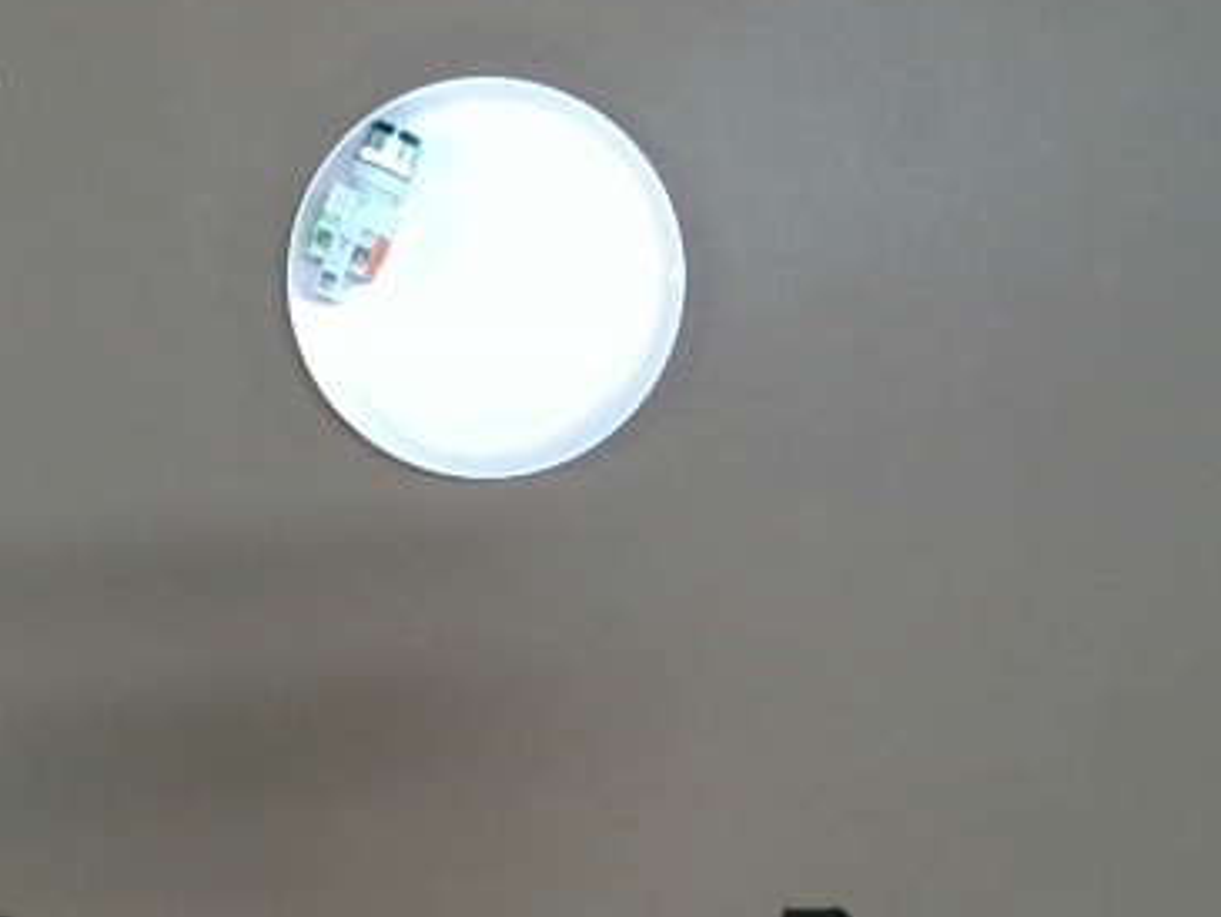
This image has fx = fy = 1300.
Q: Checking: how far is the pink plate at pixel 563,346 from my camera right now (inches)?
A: 24.2 inches
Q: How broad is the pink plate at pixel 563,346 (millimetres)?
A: 186 millimetres
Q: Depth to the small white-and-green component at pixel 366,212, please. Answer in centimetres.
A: 58.0 centimetres
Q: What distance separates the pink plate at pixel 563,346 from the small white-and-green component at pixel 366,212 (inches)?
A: 4.4 inches
